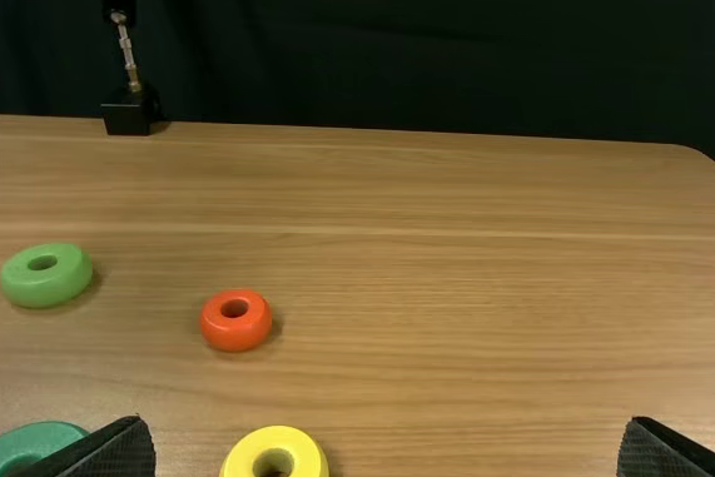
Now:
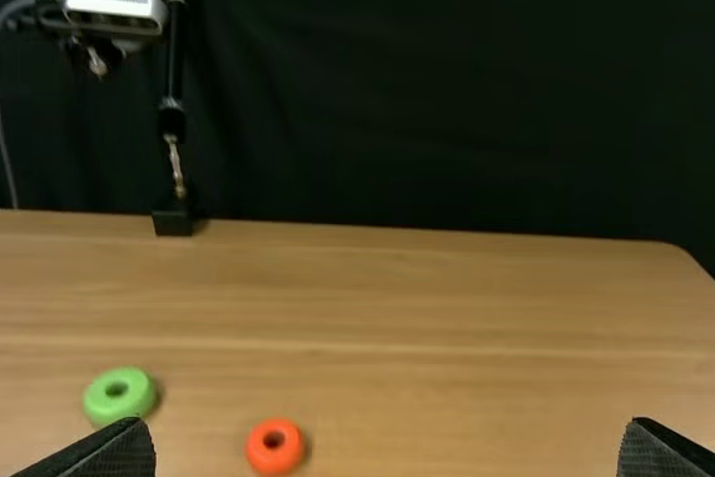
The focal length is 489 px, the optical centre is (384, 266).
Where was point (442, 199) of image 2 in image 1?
[430, 107]
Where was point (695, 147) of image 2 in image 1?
[707, 38]
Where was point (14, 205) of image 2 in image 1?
out of view
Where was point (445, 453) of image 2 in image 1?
[443, 328]
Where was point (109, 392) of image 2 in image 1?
[33, 266]
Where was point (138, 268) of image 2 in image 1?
[84, 162]
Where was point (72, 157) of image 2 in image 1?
[12, 64]
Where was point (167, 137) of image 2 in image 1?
[115, 17]
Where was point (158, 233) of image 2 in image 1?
[109, 133]
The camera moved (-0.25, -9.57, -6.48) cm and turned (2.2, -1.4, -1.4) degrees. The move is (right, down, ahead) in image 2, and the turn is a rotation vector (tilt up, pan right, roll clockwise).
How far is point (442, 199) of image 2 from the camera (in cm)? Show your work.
Match in image 1: (430, 107)
Lens distortion: small
Corrected for the turn = (430, 107) rotated by (-2.2, 1.4, 1.4) degrees = (445, 128)
Parallax in y = 128 - 199 = -71 px
Pixels from centre = 128 - 266 = -138 px
Depth = (focal length * move down - pixels from centre * move ahead) / parallax = (489 * (-9.57) - (-138) * (-6.48)) / (-71) = (-4679.73 - 894.24) / (-71) = -5573.97 / (-71) = 78.5 cm
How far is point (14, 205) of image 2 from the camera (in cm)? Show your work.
Match in image 1: out of view, so can't triangulate
Depth ~ 75.9 cm
